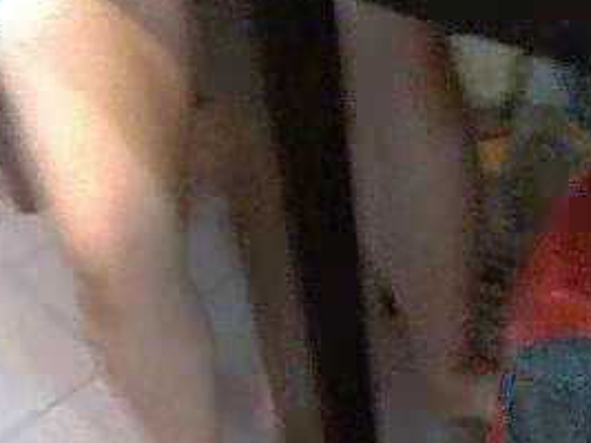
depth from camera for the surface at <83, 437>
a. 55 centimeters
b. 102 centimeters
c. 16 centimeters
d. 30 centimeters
b. 102 centimeters
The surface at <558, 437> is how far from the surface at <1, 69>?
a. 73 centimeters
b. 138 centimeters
a. 73 centimeters
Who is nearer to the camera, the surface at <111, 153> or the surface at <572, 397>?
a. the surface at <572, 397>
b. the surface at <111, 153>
a. the surface at <572, 397>
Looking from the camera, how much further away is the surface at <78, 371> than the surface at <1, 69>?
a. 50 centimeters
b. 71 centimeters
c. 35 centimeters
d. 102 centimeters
c. 35 centimeters
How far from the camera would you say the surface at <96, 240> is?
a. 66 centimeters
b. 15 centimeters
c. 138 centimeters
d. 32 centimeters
a. 66 centimeters
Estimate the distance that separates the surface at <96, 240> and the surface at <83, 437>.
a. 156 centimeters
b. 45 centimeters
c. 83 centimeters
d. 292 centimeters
b. 45 centimeters
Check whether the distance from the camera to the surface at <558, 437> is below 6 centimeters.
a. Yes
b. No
b. No
